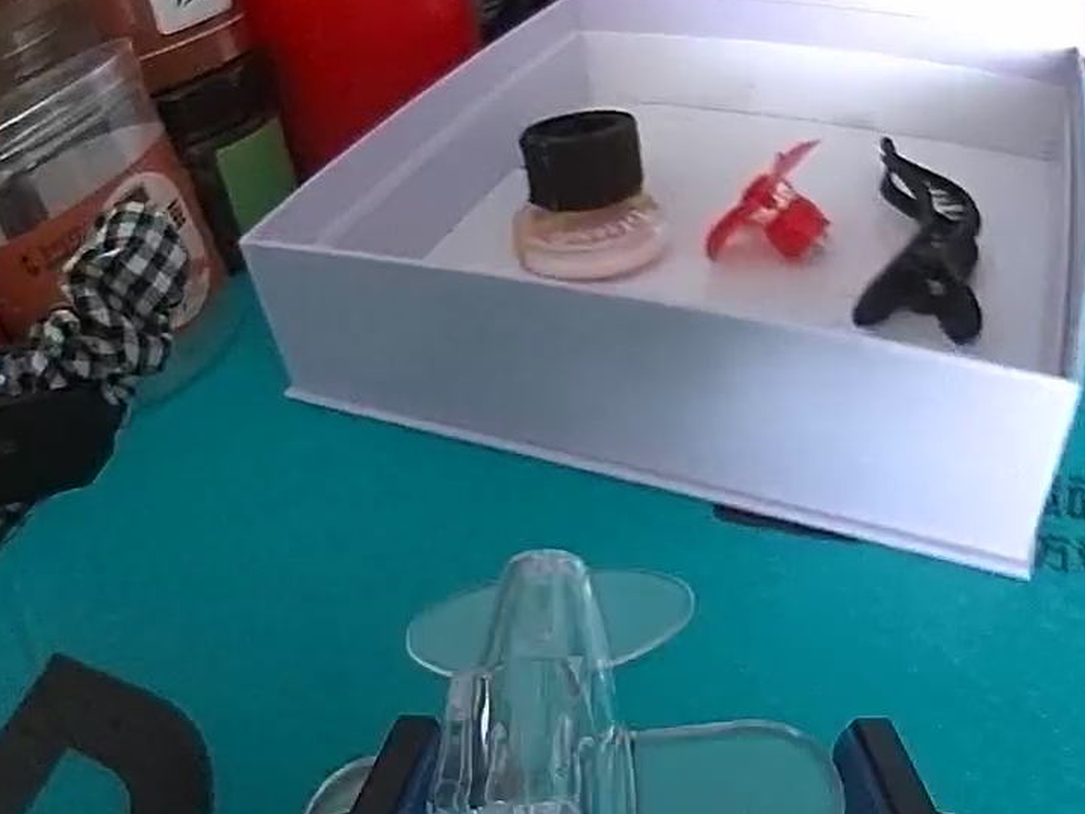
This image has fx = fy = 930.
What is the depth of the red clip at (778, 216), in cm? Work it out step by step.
Real size ≈ 3.1 cm
Opposite edges: (747, 185), (813, 250)
Apparent size = √((813 - 747)² + (250 - 185)²) = 93 px
Distance = focal length × real size / apparent size = 930 × 3.1 / 93 = 31.0 cm
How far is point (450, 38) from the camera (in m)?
0.356
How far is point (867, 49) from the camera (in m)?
0.342
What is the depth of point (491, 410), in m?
0.247
